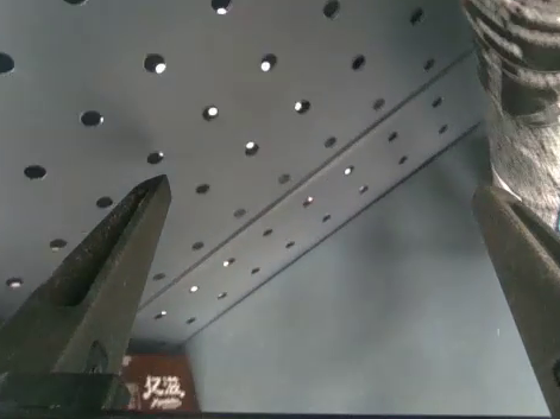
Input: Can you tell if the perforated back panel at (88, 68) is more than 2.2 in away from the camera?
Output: Yep
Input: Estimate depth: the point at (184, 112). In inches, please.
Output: About 5.1 in
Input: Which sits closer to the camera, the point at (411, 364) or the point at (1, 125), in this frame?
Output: The point at (1, 125)
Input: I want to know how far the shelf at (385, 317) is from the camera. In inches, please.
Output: About 7.6 in
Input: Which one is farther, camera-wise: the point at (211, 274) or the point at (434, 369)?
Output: The point at (211, 274)
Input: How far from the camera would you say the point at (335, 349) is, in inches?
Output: About 7.8 in
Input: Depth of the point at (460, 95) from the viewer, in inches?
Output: About 7.1 in
